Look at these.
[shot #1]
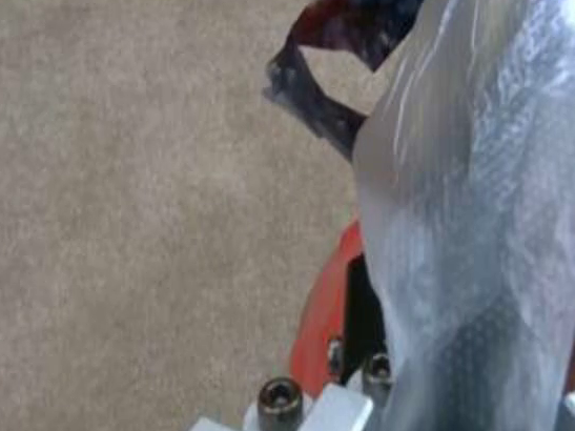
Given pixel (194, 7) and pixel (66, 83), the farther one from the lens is pixel (194, 7).
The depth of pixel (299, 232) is 23.0 in.
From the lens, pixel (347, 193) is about 24.4 in away.
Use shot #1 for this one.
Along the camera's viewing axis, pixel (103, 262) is 21.2 in out.
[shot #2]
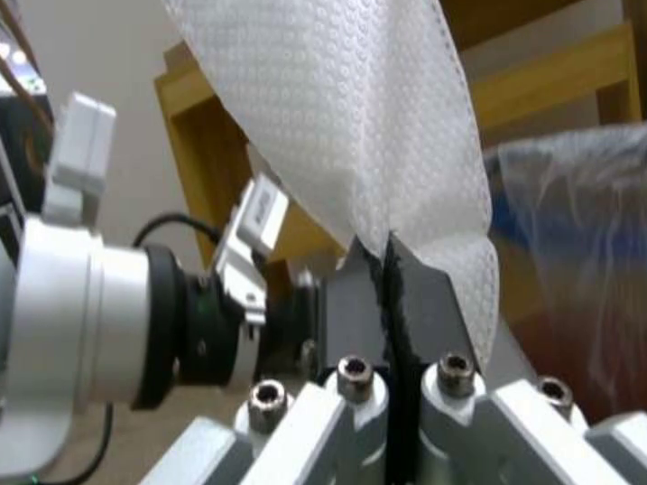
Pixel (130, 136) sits 81.5 in from the camera.
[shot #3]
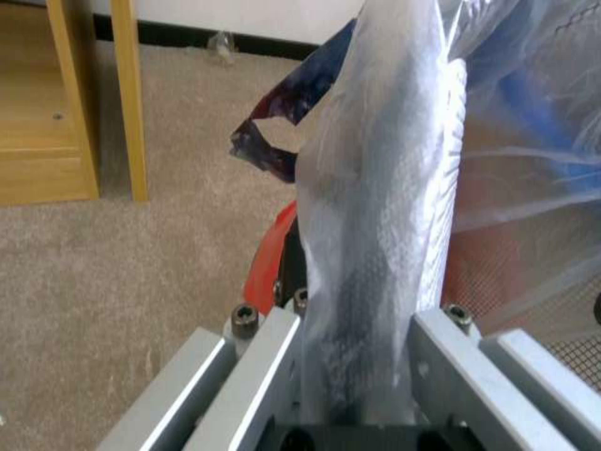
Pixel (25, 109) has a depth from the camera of 20.8 in.
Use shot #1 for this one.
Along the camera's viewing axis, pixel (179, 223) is 22.5 in out.
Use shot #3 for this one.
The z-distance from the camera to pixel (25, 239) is 19.6 in.
